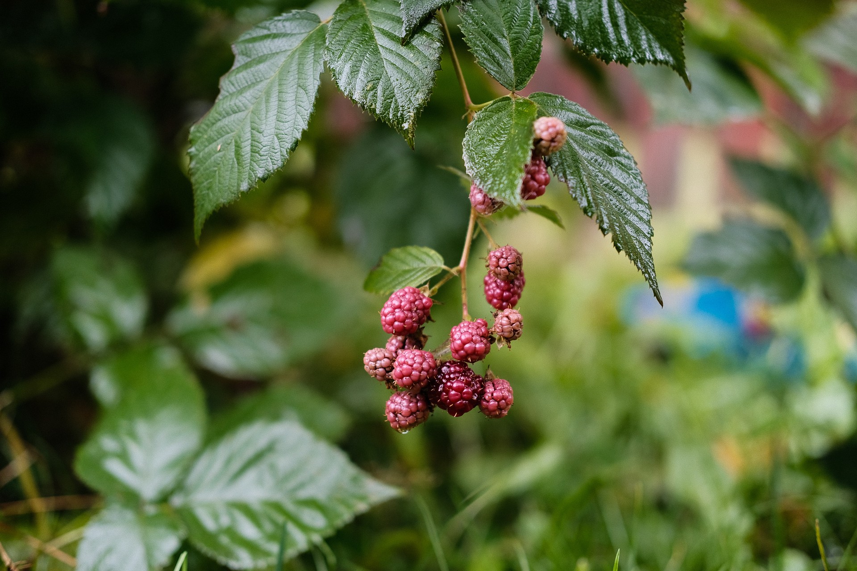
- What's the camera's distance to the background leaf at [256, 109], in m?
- Approximately 0.232 m
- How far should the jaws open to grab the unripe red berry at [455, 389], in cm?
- Approximately 1.7 cm
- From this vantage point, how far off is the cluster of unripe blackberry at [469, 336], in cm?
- Approximately 21.6 cm
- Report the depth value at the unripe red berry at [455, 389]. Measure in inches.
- Approximately 8.6 in
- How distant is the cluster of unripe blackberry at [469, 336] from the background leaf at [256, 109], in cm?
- Approximately 10.1 cm
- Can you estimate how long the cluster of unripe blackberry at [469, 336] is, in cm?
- Approximately 10.6 cm
